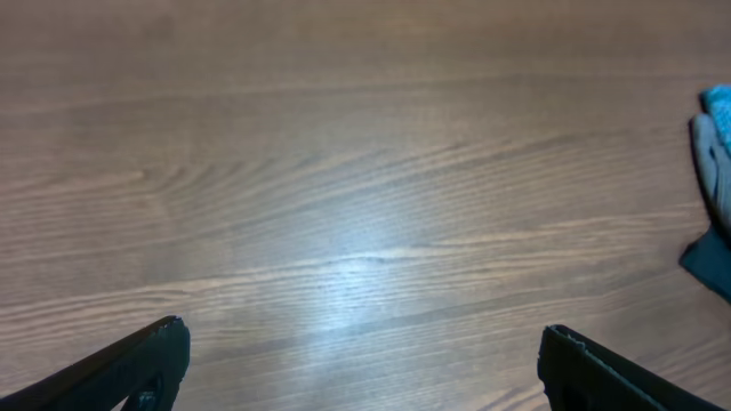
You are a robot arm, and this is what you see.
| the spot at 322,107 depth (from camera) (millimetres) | 450 |
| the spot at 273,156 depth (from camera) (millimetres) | 418 |
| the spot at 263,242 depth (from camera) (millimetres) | 385 |
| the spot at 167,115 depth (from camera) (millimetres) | 412 |
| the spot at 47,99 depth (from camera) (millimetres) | 395 |
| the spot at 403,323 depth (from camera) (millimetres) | 384 |
